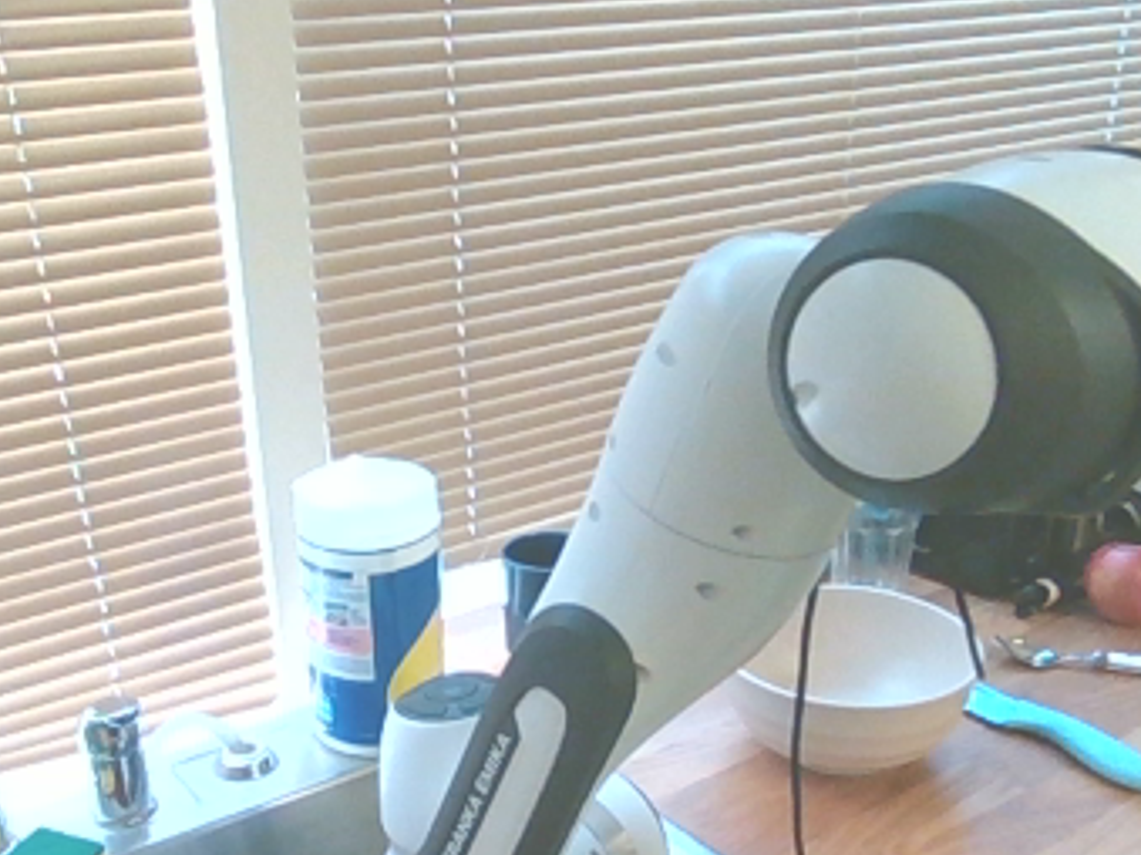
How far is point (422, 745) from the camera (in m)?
0.736
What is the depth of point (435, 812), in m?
0.746
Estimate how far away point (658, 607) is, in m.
0.563
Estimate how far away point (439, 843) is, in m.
0.637
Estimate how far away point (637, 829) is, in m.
0.713
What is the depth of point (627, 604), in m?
0.568
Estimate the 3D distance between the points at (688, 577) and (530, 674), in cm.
8.2
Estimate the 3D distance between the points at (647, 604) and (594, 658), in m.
0.032
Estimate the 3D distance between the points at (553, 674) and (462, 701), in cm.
17.5
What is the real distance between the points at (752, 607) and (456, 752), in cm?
22.4
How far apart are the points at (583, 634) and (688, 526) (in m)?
0.063
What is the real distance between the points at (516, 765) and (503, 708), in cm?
2.6
